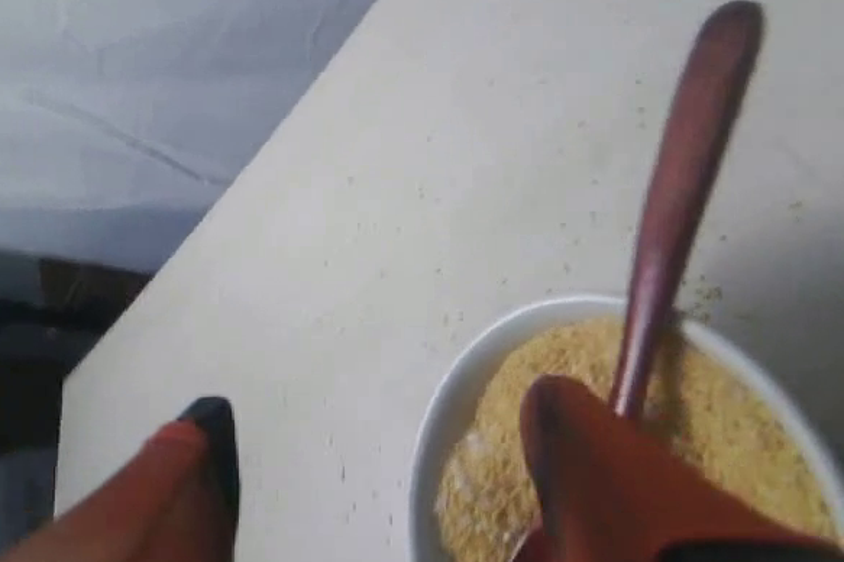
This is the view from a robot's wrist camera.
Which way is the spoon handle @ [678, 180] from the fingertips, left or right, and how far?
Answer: right: 0.062 m
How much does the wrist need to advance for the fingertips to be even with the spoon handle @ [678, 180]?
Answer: 0.045 m
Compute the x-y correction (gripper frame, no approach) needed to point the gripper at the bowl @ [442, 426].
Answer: right: 0.018 m, down: 0.049 m
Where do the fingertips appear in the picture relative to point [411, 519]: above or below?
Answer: above
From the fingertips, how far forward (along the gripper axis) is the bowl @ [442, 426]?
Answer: 0.080 m
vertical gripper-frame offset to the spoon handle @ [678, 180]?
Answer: up: 0.035 m
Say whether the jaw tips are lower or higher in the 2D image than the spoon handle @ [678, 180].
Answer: lower
